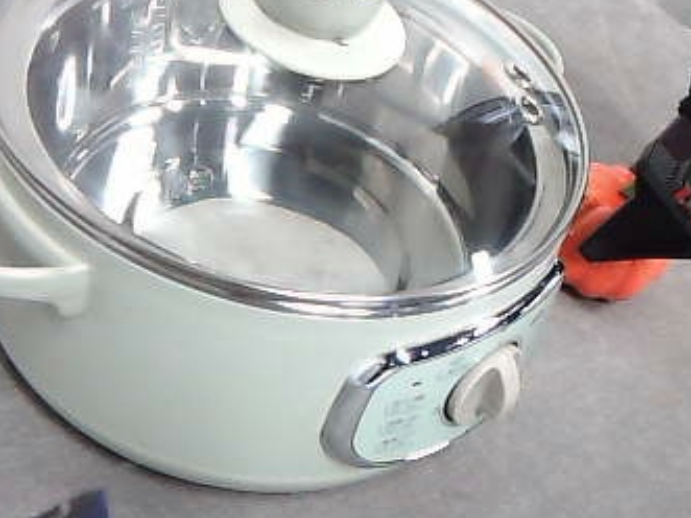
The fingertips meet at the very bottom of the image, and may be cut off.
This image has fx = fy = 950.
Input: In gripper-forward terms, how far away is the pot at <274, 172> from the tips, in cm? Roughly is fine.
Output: Around 38cm
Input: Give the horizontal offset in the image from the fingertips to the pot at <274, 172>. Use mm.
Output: Left: 83mm
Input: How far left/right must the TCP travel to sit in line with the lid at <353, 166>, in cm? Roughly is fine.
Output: Left: 4cm
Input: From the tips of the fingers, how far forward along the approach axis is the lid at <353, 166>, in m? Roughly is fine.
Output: Around 0.38m
